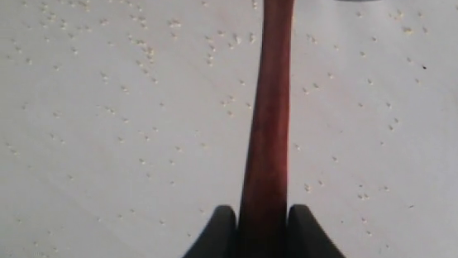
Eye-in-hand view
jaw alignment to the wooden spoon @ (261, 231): right: 0 millimeters and up: 9 millimeters
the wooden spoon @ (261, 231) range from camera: 106 millimeters
